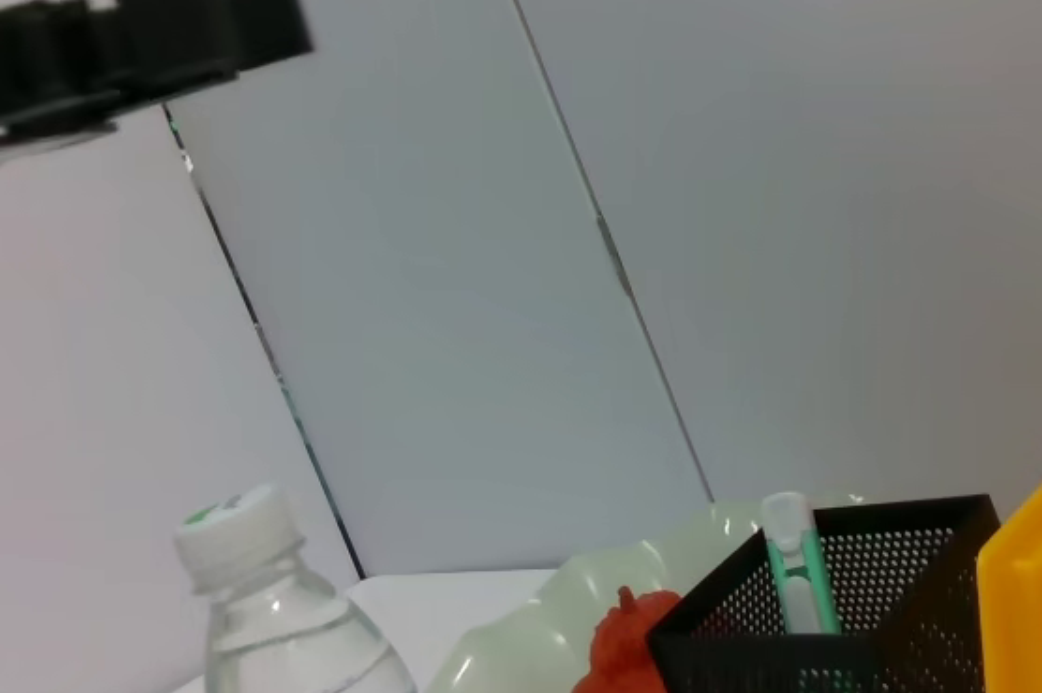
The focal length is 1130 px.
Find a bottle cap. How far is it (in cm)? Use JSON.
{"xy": [248, 530], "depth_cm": 32.2}
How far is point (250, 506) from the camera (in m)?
0.324
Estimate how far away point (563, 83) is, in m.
0.641
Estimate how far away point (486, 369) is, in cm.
76.6
